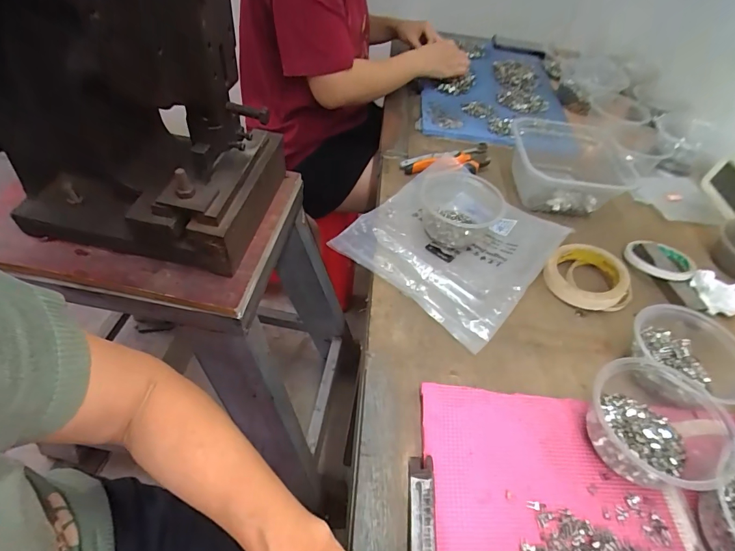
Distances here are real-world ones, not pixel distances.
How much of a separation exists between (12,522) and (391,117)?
72.5 cm

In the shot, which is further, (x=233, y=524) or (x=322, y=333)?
(x=322, y=333)

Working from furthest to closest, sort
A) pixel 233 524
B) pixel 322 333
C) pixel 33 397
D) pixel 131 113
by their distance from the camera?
1. pixel 322 333
2. pixel 131 113
3. pixel 233 524
4. pixel 33 397

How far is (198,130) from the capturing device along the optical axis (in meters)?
0.478

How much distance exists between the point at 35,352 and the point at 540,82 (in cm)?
102.5

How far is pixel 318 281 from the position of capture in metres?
0.887

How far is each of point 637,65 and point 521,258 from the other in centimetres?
77.3

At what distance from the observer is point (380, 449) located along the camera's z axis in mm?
374

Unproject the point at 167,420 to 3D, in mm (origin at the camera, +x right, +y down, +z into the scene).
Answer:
(-160, 116, 321)

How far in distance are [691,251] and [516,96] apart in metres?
0.448

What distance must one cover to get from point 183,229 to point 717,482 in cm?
56.2

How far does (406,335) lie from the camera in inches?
18.01

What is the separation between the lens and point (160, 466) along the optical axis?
1.018ft

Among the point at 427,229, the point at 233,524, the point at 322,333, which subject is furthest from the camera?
the point at 322,333

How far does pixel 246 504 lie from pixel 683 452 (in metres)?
0.387

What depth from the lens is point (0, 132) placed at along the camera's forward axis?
18.89 inches

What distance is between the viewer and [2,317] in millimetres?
227

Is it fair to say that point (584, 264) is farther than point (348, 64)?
No

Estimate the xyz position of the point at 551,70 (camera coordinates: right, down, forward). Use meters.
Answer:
(0.434, -0.485, 0.949)

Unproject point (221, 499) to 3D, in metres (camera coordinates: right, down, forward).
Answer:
(-0.109, 0.167, 0.299)

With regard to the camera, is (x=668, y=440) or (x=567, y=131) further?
(x=567, y=131)

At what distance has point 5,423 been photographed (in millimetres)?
223

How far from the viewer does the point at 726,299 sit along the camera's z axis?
0.512 meters
